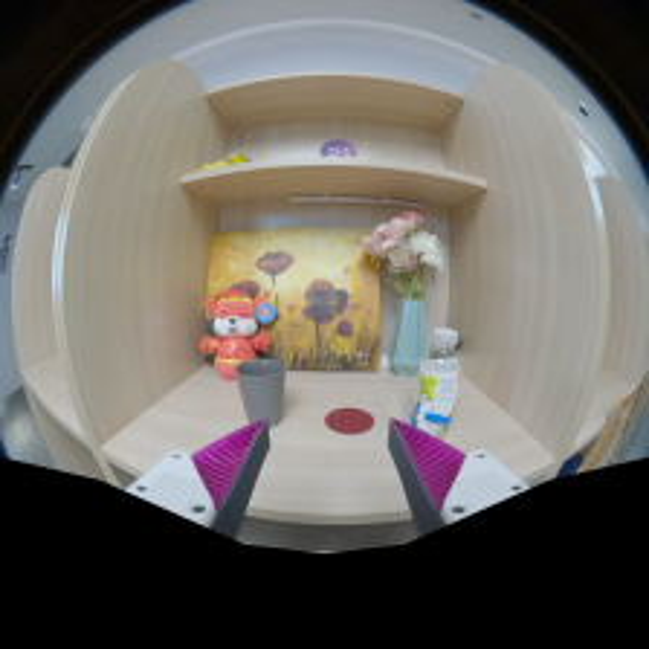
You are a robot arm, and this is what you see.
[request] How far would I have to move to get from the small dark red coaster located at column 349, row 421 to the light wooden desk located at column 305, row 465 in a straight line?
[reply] 0.137 meters
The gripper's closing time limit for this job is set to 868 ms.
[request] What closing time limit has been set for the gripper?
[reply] The gripper's closing time limit is 868 ms.
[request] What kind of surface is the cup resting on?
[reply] A light wooden desk
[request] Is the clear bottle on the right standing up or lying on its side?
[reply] Standing upright
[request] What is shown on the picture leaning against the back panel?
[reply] It shows dark reddish poppy-like flowers on a golden yellow background.
